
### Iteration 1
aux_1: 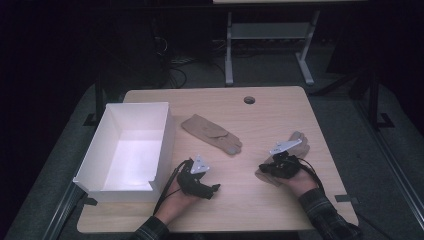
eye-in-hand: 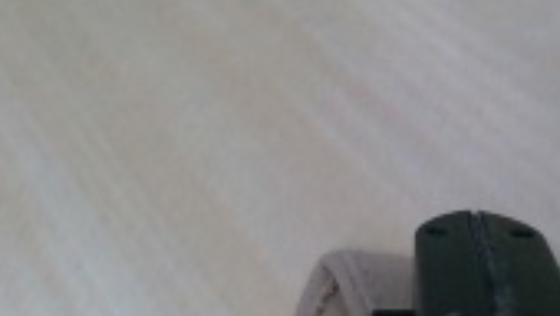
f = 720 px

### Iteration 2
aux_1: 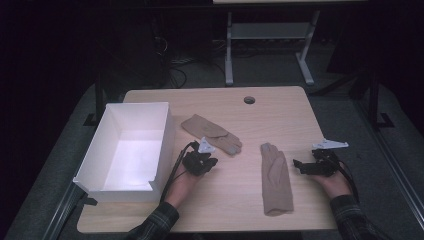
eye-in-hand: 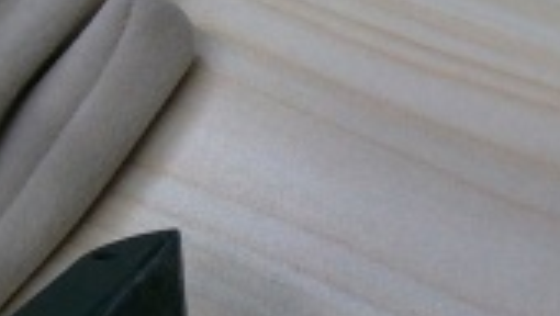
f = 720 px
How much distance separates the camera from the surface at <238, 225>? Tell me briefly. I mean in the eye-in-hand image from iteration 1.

About 132 mm from the camera.

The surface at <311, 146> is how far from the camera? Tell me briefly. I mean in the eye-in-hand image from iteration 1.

Somewhere near 136 mm.

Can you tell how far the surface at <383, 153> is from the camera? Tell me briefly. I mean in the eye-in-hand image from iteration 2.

121 mm or so.

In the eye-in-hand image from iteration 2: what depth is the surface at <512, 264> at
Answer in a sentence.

I'd say 107 mm.

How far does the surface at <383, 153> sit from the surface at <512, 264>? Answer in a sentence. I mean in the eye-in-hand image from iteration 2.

They're about 29 mm apart.

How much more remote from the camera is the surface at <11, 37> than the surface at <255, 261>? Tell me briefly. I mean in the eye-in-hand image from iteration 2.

Roughly 32 mm farther from the camera.

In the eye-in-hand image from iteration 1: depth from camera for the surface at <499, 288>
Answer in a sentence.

I'd estimate 78 mm.

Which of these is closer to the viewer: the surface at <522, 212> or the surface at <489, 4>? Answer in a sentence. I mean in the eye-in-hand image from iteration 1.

I'd say the surface at <522, 212>.

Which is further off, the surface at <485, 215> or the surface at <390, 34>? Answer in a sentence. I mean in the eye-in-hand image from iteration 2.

That's the surface at <390, 34>.

